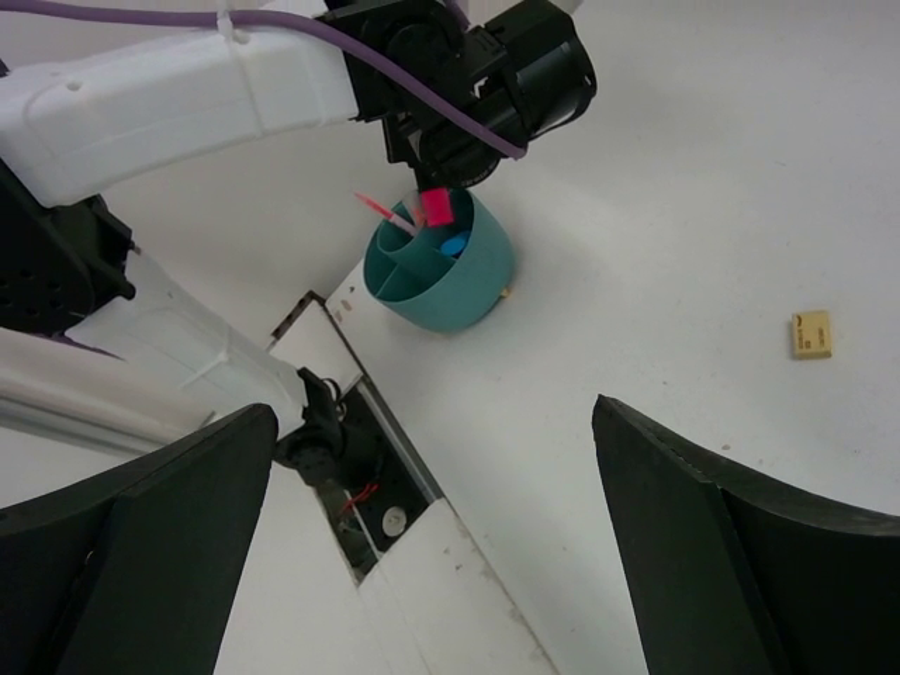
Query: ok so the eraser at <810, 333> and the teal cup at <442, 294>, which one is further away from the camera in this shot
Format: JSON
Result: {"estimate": "teal cup"}
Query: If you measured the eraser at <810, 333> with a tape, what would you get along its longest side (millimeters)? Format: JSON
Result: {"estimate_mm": 34}
